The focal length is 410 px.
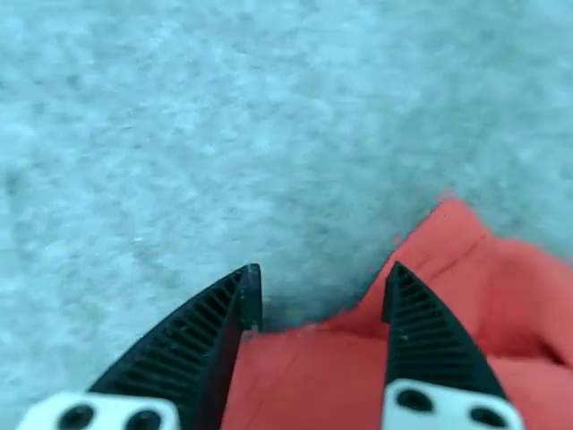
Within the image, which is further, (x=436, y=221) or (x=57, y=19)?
(x=436, y=221)

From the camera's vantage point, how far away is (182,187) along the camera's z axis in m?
0.14

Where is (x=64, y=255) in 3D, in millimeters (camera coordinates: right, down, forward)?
(-70, 15, 136)

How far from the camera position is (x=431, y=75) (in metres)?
0.14

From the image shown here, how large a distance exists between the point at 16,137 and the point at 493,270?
0.17 metres

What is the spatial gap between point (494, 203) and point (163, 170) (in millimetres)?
125

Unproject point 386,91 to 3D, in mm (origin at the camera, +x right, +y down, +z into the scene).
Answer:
(38, -40, 139)

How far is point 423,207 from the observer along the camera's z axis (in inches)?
6.07

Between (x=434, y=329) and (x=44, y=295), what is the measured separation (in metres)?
0.12

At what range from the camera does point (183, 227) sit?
14.0cm

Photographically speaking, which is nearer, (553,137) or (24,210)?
(24,210)

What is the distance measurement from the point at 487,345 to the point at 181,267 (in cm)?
11.1

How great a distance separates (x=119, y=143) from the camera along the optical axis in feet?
0.42

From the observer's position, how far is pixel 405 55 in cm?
13.7

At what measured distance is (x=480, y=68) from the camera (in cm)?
14.3

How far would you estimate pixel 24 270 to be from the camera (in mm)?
135

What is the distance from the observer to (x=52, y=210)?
0.13 metres

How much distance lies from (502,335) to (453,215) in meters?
0.04

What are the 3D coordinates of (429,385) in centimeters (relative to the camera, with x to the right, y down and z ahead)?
(2.9, 3.3, 7.8)

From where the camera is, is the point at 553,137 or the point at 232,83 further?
the point at 553,137

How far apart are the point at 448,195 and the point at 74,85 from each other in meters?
0.13
